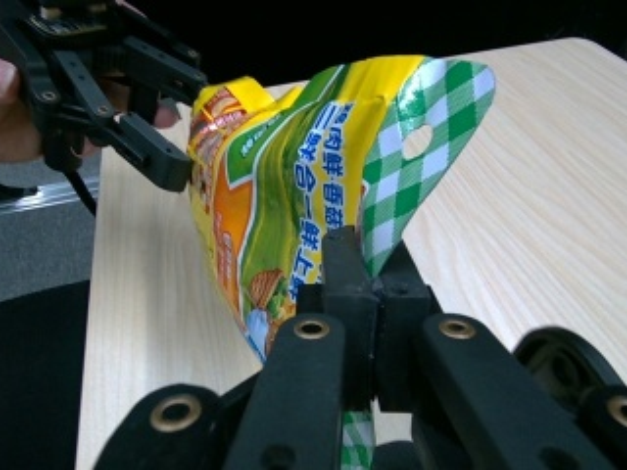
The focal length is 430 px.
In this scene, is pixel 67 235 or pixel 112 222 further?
pixel 67 235

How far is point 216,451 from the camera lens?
0.184 ft

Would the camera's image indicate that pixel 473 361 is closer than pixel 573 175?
Yes

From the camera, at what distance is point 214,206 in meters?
0.179

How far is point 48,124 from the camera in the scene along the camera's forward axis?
195mm

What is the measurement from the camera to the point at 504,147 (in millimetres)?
395

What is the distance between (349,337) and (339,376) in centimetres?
2.0

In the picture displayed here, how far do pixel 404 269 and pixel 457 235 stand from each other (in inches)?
10.06

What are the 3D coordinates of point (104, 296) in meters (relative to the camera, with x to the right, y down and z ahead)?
(-0.147, 0.043, 0.301)

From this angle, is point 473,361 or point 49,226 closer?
point 473,361

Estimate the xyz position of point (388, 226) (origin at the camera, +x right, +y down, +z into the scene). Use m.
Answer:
(0.015, -0.002, 0.086)

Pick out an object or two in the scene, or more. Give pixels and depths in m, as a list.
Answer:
- bag (287, 196): 0.127 m

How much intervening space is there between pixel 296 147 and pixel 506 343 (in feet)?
0.720

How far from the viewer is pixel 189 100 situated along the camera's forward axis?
0.828ft

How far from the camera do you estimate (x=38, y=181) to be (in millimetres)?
1321

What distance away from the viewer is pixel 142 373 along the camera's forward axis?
0.263 metres

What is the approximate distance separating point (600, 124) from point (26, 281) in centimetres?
123.9

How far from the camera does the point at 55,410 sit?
32.7 centimetres
